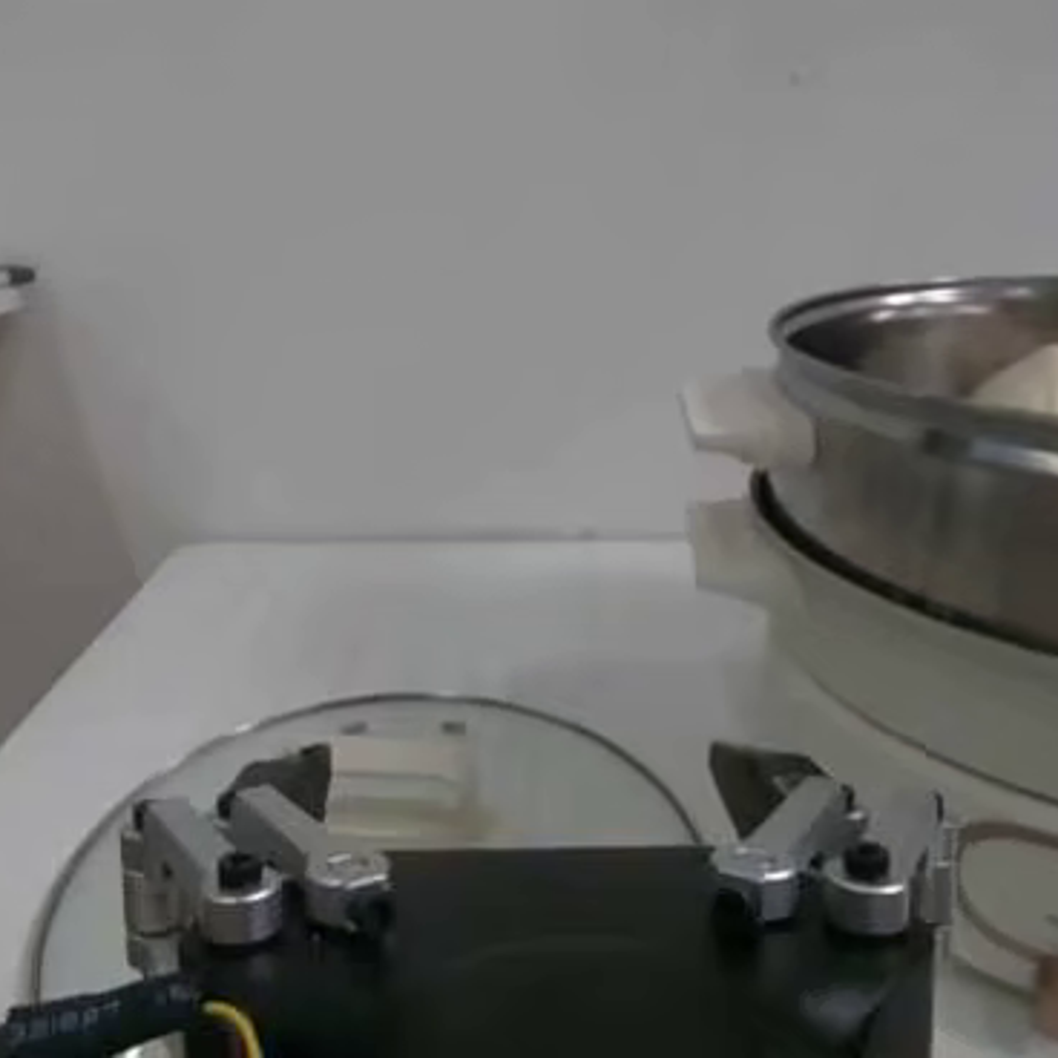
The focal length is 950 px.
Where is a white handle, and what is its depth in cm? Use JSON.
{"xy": [743, 421], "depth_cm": 36.2}
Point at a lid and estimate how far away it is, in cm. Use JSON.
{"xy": [461, 771], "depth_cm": 38.1}
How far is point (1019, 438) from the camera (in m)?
0.28
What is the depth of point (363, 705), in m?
0.53
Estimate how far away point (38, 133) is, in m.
0.65
